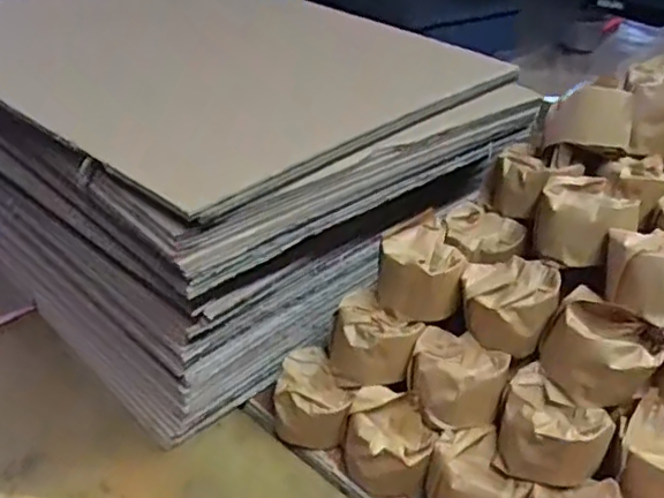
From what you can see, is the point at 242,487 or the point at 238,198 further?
the point at 242,487

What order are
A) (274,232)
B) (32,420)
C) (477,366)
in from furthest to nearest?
(32,420) → (477,366) → (274,232)

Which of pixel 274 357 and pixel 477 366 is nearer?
pixel 477 366

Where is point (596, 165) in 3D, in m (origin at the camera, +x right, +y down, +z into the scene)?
(0.266, -0.084, 0.670)

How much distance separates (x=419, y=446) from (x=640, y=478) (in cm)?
17.7

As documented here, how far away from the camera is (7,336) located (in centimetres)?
72.9

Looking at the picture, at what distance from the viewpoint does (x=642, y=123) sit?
26.14 inches

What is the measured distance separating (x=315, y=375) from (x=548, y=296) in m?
0.224

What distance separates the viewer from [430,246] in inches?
24.62

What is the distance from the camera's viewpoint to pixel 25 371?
686mm

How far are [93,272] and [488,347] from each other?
37.0 cm

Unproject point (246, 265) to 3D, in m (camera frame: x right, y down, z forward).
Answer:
(-0.066, 0.013, 0.513)

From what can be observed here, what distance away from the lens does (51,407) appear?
2.128ft

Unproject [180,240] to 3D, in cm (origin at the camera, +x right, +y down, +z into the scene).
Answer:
(-10.6, -0.6, 46.8)

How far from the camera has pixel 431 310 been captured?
605 mm

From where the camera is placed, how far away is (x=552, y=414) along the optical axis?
534 mm

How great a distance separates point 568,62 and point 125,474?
1632 mm

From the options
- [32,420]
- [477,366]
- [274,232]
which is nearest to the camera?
[274,232]

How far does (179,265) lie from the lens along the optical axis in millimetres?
473

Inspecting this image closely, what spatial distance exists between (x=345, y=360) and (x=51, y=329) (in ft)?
1.147

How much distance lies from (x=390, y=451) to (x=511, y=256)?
0.209m

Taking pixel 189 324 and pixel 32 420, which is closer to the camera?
pixel 189 324

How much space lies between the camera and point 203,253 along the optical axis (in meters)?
0.480
